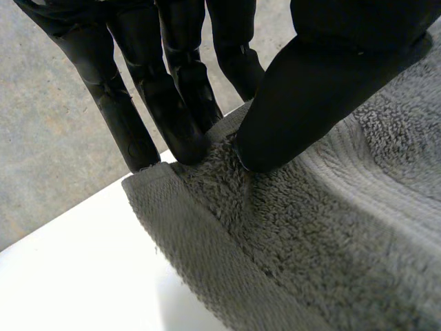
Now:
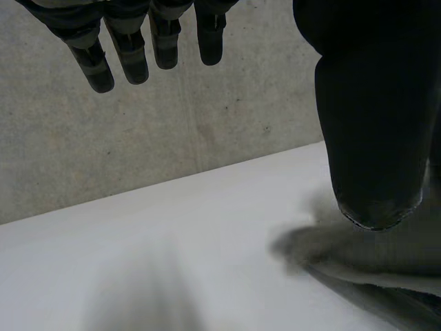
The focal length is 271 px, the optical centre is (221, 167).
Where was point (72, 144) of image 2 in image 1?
[77, 123]
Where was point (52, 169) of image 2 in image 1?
[66, 157]
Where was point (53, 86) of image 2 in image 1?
[30, 61]
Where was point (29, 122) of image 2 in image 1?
[21, 111]
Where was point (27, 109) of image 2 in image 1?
[12, 97]
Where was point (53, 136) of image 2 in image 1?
[53, 120]
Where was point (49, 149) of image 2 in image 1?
[55, 136]
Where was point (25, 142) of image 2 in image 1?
[25, 135]
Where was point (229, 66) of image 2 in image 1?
out of view
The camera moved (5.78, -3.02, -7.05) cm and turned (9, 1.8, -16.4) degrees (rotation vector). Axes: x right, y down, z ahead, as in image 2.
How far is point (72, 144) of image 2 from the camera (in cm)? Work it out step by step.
In image 1: (77, 123)
Lens distortion: small
Without the rotation = (77, 123) rotated by (-9, -1.8, 16.4) degrees = (82, 125)
Shift in y = 125 - 144 = -19 px
Pixels from centre = 125 - 167 = -42 px
Depth = (focal length · move down - pixels from centre · move ahead) / shift = (271 · (-3.02) - (-42) · (-7.05)) / (-19) = (-818.42 - 296.1) / (-19) = -1114.52 / (-19) = 58.7 cm
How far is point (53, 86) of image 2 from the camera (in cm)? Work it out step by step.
In image 1: (30, 61)
Lens distortion: small
Without the rotation = (30, 61) rotated by (-9, -1.8, 16.4) degrees = (60, 58)
Shift in y = 58 - 86 = -28 px
Pixels from centre = 58 - 167 = -109 px
Depth = (focal length · move down - pixels from centre · move ahead) / shift = (271 · (-3.02) - (-109) · (-7.05)) / (-28) = (-818.42 - 768.45) / (-28) = -1586.87 / (-28) = 56.7 cm
